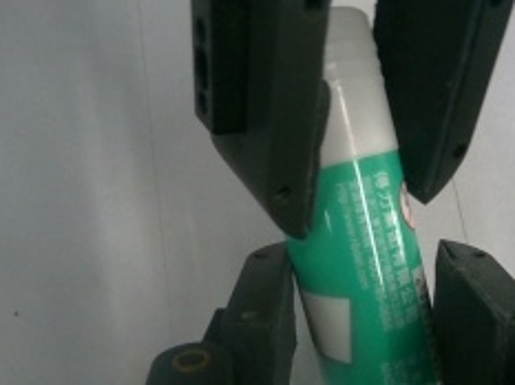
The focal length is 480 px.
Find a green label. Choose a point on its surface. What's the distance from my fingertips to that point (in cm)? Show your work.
Where the fingertips would meet: pixel (360, 282), depth ≈ 11.2 cm
Green label: pixel (356, 257), depth ≈ 7.6 cm
Forward = object depth − fingertip depth = 7.6 − 11.2 = -3.6 cm
Right of the fingertips ≈ -0.3 cm
Down from the fingertips ≈ -0.6 cm
Distance = √(forward² + right² + down²) = √((-3.6)² + (-0.3)² + (-0.6)²) = 3.7 cm
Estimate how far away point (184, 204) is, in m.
0.13
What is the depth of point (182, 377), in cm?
5.9
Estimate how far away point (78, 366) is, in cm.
11.3
